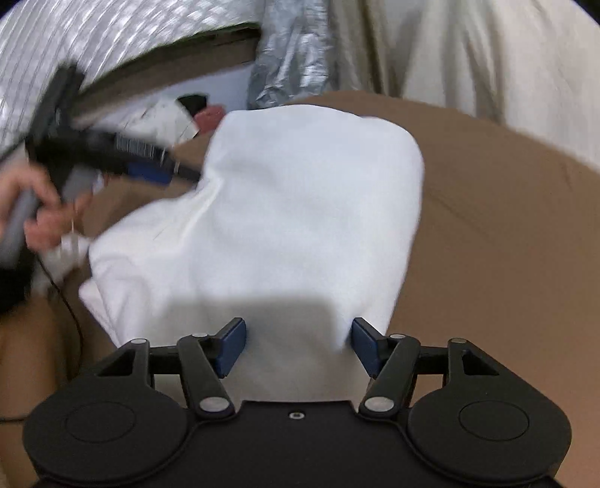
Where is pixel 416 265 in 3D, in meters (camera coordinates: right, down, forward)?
(0.117, 0.007, 0.247)

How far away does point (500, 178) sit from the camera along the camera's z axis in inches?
12.47

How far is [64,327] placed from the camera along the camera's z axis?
0.796ft

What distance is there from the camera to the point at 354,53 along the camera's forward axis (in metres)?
1.011

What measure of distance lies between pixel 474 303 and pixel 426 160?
0.904ft

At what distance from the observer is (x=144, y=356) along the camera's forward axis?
0.075 m

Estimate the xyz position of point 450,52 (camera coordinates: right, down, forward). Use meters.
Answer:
(0.511, -0.671, 0.609)

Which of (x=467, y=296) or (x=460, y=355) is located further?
(x=467, y=296)

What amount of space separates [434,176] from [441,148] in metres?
0.106

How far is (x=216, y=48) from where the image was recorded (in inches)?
34.04

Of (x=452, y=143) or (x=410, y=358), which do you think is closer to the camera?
(x=410, y=358)

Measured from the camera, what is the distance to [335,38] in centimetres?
96.7

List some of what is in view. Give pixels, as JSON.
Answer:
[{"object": "white garment", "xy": [300, 210]}]

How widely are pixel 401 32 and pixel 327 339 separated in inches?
58.64

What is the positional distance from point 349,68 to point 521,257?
121.3cm

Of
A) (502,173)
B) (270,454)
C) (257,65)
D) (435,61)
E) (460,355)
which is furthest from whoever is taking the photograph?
(257,65)

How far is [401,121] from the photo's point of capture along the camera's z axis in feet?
1.719

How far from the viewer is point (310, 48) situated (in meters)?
0.969
